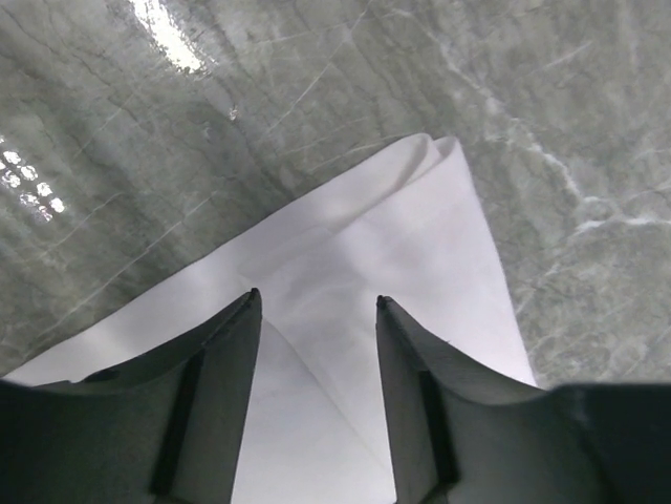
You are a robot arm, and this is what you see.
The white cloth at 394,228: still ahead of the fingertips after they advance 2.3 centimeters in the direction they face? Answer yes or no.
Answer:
Yes
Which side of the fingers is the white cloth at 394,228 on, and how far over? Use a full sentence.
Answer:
Compared with the fingertips, the white cloth at 394,228 sits off to the side by 3.4 centimeters to the right.
